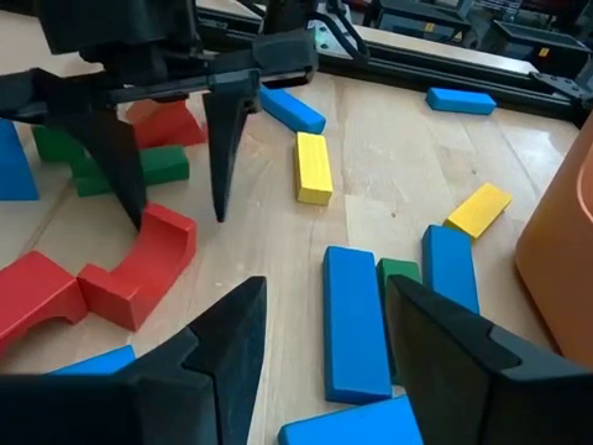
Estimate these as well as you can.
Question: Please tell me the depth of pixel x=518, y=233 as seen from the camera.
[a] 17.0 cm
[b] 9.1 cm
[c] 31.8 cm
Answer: c

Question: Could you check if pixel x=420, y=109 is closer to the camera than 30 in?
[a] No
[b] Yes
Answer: b

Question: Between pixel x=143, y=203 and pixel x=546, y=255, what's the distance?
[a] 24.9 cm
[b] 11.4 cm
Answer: a

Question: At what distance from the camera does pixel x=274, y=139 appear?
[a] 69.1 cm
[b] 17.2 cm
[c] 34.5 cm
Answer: c

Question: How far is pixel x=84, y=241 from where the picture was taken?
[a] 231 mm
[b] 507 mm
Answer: a

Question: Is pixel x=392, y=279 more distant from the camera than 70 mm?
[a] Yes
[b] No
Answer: a

